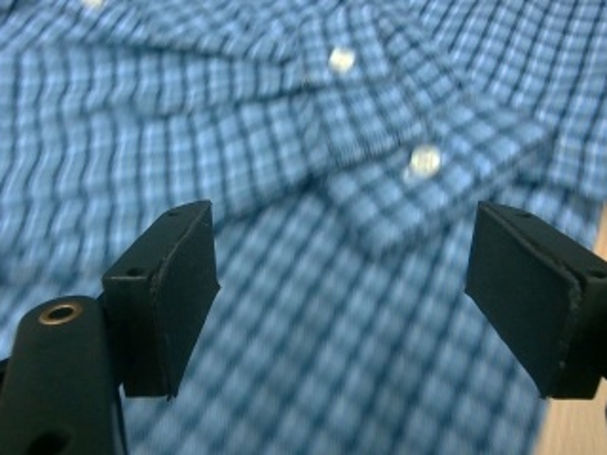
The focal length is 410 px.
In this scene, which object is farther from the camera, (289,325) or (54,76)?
(54,76)

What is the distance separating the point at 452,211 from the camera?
149 millimetres

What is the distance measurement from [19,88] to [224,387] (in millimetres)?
164

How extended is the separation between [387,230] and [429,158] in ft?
0.115

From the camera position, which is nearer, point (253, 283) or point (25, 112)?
point (253, 283)

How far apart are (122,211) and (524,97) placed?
0.171 meters

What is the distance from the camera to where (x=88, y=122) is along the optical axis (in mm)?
176

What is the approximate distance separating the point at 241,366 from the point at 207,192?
6.6 centimetres

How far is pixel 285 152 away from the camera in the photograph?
0.544ft

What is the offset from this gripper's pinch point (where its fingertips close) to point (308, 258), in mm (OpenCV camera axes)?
(-10, 4, 33)

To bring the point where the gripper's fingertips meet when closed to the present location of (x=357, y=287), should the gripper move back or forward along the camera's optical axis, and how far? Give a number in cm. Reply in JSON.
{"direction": "forward", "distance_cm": 2.8}

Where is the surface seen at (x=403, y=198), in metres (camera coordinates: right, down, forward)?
(0.037, -0.011, 0.152)

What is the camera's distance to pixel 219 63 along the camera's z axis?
18.6 cm

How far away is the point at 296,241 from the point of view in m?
0.149

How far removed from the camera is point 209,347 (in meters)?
0.136

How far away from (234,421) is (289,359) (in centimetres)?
2.5

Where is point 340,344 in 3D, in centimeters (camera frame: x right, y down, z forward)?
(1.2, 3.8, 13.4)

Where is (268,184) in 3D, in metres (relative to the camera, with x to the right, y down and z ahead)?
(-0.013, -0.016, 0.160)

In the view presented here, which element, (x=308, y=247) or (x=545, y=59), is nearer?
(x=308, y=247)

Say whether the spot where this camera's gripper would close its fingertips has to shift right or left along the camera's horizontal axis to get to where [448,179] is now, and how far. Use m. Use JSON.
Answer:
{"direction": "right", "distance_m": 0.043}

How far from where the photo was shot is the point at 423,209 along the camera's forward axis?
0.149 meters

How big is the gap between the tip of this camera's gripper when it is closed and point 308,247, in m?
0.036

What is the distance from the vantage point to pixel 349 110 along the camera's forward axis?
0.565ft

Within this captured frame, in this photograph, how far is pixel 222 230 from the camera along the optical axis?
0.153m

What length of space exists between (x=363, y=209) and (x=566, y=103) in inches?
4.00
